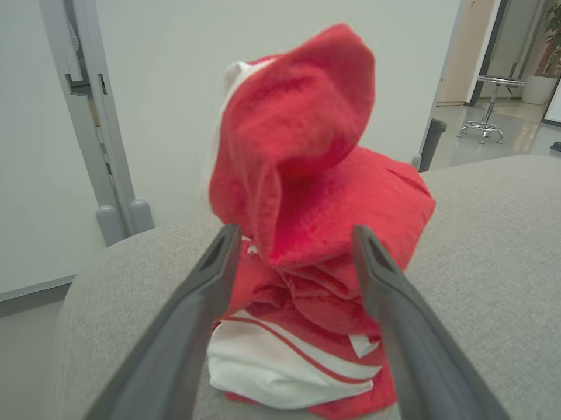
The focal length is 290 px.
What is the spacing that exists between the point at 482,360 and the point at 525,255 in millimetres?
177

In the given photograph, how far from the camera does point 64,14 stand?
1.528ft

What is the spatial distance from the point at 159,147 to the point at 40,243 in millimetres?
324

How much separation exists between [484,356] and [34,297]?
898mm

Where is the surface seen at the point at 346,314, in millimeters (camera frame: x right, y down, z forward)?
(31, 50, 134)

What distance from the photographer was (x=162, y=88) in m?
0.582

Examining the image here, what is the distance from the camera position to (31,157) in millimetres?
532

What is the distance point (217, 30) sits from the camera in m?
0.578

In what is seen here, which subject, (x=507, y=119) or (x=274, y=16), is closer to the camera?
(x=274, y=16)

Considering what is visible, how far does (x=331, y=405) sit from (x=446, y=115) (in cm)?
339.2

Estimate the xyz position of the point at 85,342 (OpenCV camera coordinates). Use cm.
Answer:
(-16.5, 11.2, 24.0)

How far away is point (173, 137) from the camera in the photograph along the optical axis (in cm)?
63.4

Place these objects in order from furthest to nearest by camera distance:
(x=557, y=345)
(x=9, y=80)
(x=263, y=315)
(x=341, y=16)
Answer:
1. (x=341, y=16)
2. (x=9, y=80)
3. (x=557, y=345)
4. (x=263, y=315)

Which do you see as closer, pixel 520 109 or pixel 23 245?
pixel 23 245

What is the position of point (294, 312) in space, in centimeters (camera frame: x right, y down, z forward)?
(0.8, 5.8, 16.0)

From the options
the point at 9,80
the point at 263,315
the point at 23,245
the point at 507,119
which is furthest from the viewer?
the point at 507,119

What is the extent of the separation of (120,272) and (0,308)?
0.628m

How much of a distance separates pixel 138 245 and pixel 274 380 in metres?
0.251

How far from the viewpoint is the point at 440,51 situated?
884 mm

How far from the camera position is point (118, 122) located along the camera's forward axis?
0.574 metres

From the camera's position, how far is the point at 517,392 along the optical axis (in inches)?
7.26

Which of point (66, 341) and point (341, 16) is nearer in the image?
point (66, 341)

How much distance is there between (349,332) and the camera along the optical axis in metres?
0.141
